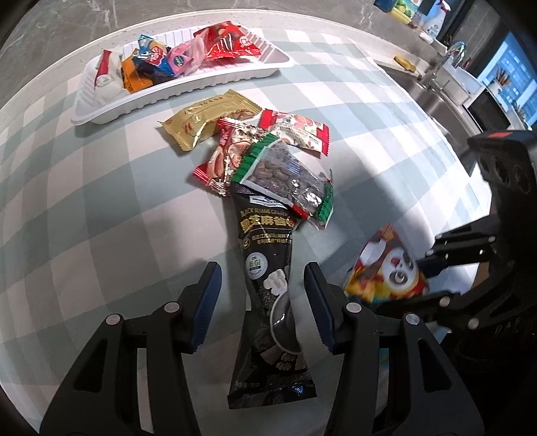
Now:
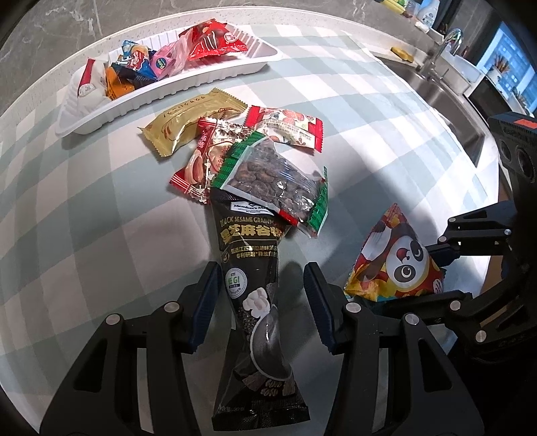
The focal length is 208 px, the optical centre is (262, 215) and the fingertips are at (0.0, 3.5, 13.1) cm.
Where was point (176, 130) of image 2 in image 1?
[197, 127]
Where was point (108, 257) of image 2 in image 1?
[126, 243]
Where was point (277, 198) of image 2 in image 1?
[291, 194]
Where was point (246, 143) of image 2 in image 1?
[262, 143]
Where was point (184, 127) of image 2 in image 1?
[205, 124]
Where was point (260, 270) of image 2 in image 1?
[278, 254]
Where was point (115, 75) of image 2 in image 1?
[134, 68]
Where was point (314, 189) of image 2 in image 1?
[322, 188]
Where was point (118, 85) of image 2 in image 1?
[135, 78]
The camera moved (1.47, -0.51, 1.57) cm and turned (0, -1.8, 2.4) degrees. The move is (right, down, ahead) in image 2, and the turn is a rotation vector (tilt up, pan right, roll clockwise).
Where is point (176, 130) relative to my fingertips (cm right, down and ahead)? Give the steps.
Same point in image 1: (197, 127)
Lens distortion: too large to triangulate
Estimated depth ~ 14.4 cm
Right of the camera ~ -6.7 cm
Down from the camera ~ -6.7 cm
From the fingertips = (right, down, depth) - fingertips = (-6.7, -6.7, 14.4) - (0.0, 3.5, 13.1) = (-6.7, -10.2, 1.3) cm
Between the fingers? no
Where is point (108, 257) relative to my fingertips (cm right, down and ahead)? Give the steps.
Same point in image 1: (126, 243)
Lens distortion: too large to triangulate
Estimated depth ~ 11.7 cm
Right of the camera ~ -11.1 cm
Down from the camera ~ 3.0 cm
From the fingertips = (right, down, depth) - fingertips = (-11.1, 3.0, 11.7) - (0.0, 3.5, 13.1) = (-11.1, -0.5, -1.4) cm
Between the fingers? no
